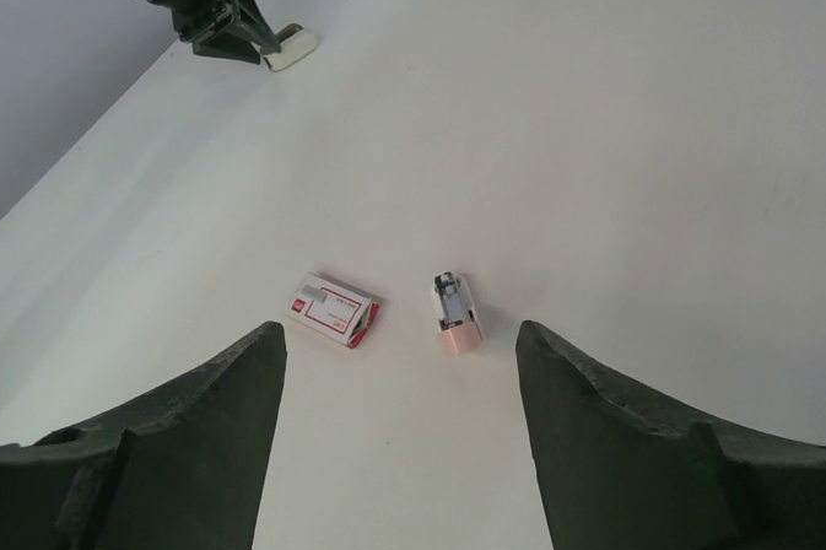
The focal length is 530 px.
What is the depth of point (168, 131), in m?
0.647
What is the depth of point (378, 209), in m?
0.459
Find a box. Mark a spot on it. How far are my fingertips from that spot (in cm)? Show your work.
Where the fingertips would meet: pixel (400, 331), depth ≈ 14.9 cm
Box: pixel (331, 309), depth ≈ 39.6 cm
Forward = object depth − fingertip depth = 39.6 − 14.9 = 24.7 cm
Right of the fingertips ≈ -5.5 cm
Down from the fingertips ≈ 1.2 cm
Distance = √(forward² + right² + down²) = √(24.7² + (-5.5)² + 1.2²) = 25.3 cm
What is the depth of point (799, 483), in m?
0.045
